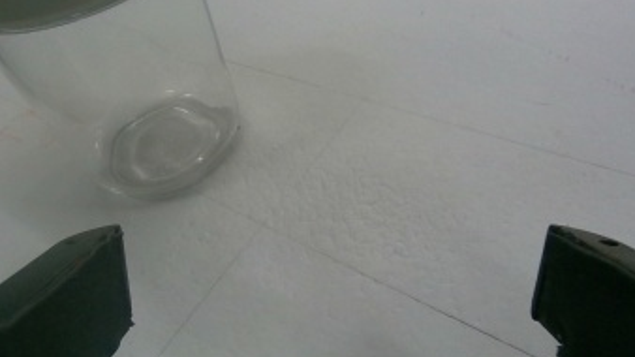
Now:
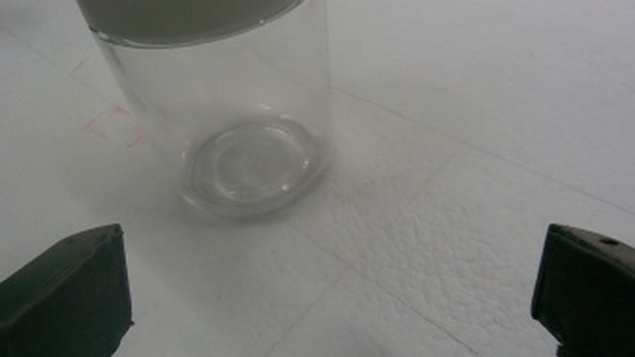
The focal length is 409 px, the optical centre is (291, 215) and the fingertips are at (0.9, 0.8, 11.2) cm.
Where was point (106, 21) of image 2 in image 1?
out of view
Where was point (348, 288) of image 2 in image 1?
[262, 244]
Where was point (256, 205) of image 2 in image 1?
[172, 182]
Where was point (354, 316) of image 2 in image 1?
[268, 268]
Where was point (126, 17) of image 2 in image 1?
out of view
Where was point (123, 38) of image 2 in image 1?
out of view
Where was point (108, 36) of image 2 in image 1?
out of view
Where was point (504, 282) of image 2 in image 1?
[403, 217]
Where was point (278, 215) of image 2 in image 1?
[195, 188]
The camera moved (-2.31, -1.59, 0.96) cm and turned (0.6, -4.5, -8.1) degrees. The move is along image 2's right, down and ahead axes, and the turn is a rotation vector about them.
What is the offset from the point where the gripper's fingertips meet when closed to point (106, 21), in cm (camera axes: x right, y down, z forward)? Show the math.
In image 1: out of view, so can't triangulate
Depth ≈ 12.4 cm
Right of the camera = (x - centre x) × depth / focal length = (106 - 291) × 12.4 / 409 = -5.6 cm
Down from the camera = (y - centre y) × depth / focal length = (21 - 215) × 12.4 / 409 = -5.9 cm
From the fingertips = (right, down, depth) - fingertips = (-5.6, -5.9, 12.4) - (0.9, 0.8, 11.2) = (-6.5, -6.7, 1.2) cm
If I closed now, would that point be between the fingertips? no
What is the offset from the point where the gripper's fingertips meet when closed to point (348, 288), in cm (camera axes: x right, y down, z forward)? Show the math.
In image 1: (262, 244)
Lens distortion: small
Corrected for the turn = (262, 244) rotated by (-0.6, 4.5, 8.1) degrees = (290, 246)
Parallax in x = 290 - 348 = -58 px
Pixels from centre = 290 - 291 = -1 px
Depth = (focal length × move right - pixels from centre × move ahead) / parallax = (409 × (-2.31) - (-1) × 0.96) / (-58) = (-944.79 - (-0.96)) / (-58) = -943.83 / (-58) = 16.3 cm
Right of the camera = (x - centre x) × depth / focal length = (348 - 291) × 16.3 / 409 = 2.3 cm
Down from the camera = (y - centre y) × depth / focal length = (288 - 215) × 16.3 / 409 = 2.9 cm
From the fingertips = (right, down, depth) - fingertips = (2.3, 2.9, 16.3) - (0.9, 0.8, 11.2) = (1.4, 2.1, 5.1) cm
If I closed now, would that point be between the fingertips? no
